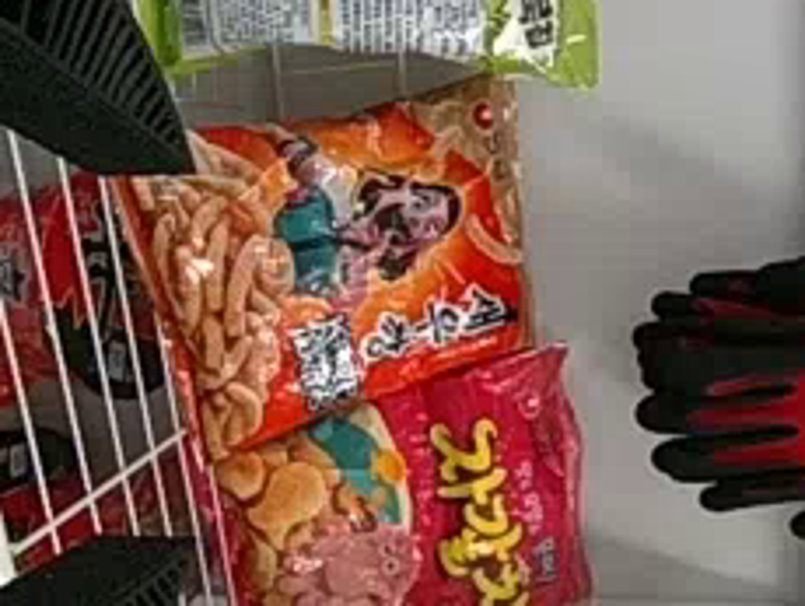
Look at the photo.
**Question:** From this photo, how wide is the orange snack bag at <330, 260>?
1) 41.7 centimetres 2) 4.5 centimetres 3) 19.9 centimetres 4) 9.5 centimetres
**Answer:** 3) 19.9 centimetres

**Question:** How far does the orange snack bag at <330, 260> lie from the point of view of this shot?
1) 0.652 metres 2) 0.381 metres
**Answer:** 2) 0.381 metres

